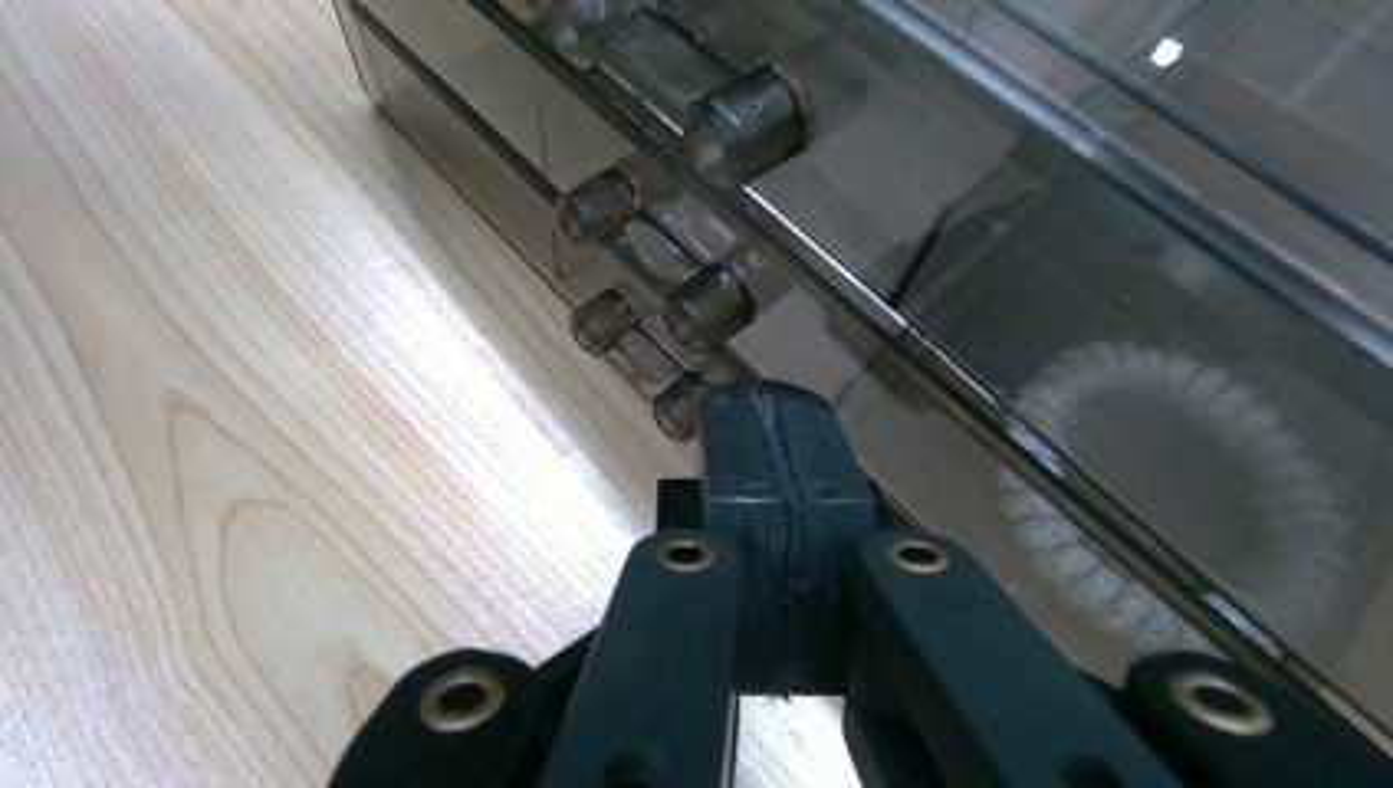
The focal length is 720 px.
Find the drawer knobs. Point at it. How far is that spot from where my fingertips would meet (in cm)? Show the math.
Where the fingertips would meet: pixel (751, 435), depth ≈ 11.2 cm
Drawer knobs: pixel (711, 306), depth ≈ 9.1 cm
Forward = object depth - fingertip depth = 9.1 - 11.2 = -2.1 cm
Right of the fingertips ≈ -0.7 cm
Down from the fingertips ≈ -1.8 cm
Total distance = √(forward² + right² + down²) = √((-2.1)² + (-0.7)² + (-1.8)²) = 2.9 cm
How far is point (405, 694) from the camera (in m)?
0.056
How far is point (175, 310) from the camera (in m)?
0.161
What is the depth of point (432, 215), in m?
0.179
